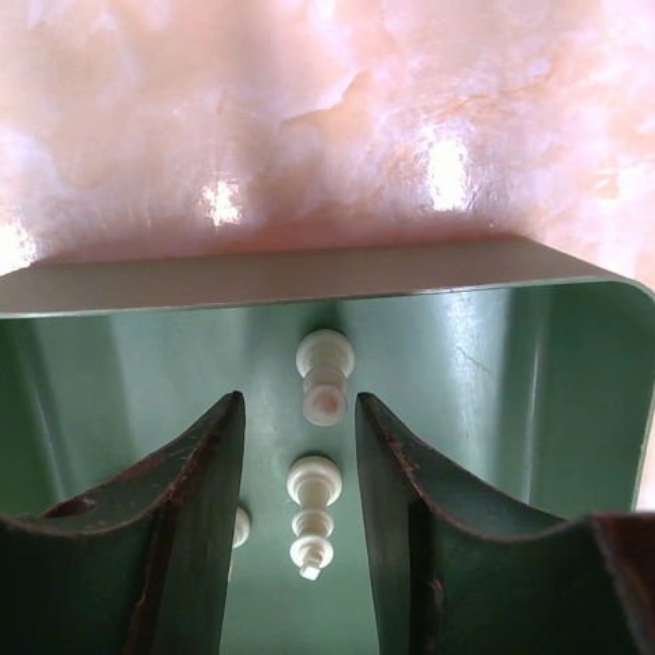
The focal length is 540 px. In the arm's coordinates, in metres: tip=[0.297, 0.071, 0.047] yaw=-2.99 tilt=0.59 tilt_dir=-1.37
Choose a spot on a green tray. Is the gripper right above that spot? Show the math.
Green tray: pixel (27, 385)
Where the gripper would land: (300, 404)
Offset right in the image ≈ -0.094 m
Offset up in the image ≈ -0.008 m, after correcting for the viewing angle (in raw pixels, the point is above the landing spot)
Image right, in the arm's axes = (cos(yaw), sin(yaw)) = (cos(-2.99), sin(-2.99)) = (-0.989, -0.151)
Image up, in the arm's axes = (-sin(yaw), cos(yaw)) = (0.151, -0.989)
Move = offset right × image right + offset up × image up = -0.094 × (-0.989, -0.151) + (-0.008) × (0.151, -0.989) = (0.092, 0.022) m
Target = tip + move = (0.297, 0.071) + (0.092, 0.022) = (0.389, 0.093) m
Distance to move = √(0.092² + 0.022²) = 0.095 m
Lined up (within 0.02 m)? 0.095 ≥ 0.02, so no
